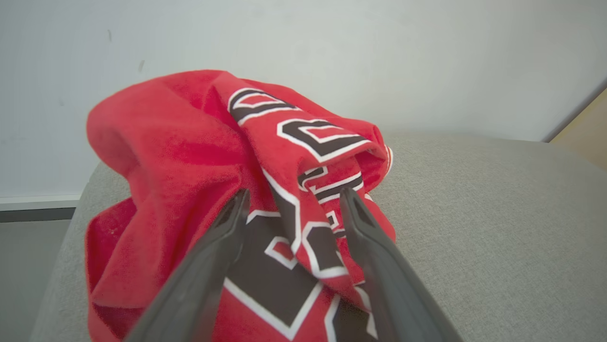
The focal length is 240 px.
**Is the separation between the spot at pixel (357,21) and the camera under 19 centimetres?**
no

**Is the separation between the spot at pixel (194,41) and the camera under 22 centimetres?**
no

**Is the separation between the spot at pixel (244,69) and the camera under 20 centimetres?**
no

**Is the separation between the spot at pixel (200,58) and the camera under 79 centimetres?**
yes

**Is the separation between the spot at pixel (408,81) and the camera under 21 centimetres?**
no

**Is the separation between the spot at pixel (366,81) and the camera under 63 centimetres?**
yes

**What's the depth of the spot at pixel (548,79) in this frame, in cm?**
~48.6 centimetres

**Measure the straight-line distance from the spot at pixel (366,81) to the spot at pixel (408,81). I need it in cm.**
~8.2 centimetres

